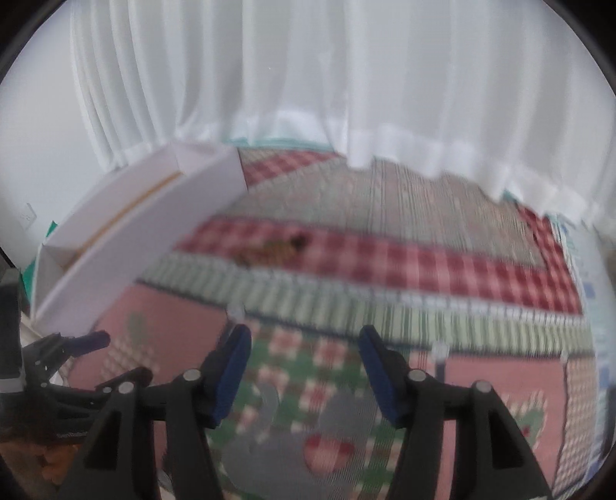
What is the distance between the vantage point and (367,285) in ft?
0.941

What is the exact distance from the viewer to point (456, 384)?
0.190 meters

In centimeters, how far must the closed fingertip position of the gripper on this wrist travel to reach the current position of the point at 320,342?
12.7

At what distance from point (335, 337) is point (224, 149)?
0.367 metres

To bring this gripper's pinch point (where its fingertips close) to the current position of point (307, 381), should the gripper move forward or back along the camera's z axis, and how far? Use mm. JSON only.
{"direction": "forward", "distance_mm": 90}

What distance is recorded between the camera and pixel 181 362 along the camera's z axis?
236 mm

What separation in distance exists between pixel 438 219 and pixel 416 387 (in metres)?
0.367

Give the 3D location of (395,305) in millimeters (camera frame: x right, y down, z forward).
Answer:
(109, 47, 264)

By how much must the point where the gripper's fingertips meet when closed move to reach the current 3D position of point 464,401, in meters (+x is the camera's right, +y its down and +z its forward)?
(0.056, 0.012, -0.070)

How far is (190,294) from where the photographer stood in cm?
30.1

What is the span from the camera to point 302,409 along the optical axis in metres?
0.200

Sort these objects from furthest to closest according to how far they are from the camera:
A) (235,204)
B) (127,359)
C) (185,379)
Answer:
(235,204)
(127,359)
(185,379)

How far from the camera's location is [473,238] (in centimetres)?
32.0

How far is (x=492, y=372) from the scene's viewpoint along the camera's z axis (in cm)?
18.6

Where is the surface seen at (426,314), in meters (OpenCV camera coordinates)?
(0.146, 0.058, 0.250)

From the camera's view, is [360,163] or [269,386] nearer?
[269,386]

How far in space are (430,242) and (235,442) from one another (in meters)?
0.365

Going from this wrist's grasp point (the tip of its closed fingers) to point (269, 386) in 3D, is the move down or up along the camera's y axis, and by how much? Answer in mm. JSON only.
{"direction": "down", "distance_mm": 87}

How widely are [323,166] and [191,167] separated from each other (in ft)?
1.076

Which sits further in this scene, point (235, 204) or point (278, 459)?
point (235, 204)

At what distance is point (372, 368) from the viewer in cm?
9.4

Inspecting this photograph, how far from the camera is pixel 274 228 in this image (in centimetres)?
36.9

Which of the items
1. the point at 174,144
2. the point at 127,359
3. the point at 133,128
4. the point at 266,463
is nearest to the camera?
the point at 266,463

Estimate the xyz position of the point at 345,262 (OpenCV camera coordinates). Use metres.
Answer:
(0.055, -0.004, 0.314)

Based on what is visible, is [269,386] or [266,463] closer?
[266,463]

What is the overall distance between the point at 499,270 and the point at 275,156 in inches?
21.50

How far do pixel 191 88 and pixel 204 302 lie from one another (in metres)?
0.622
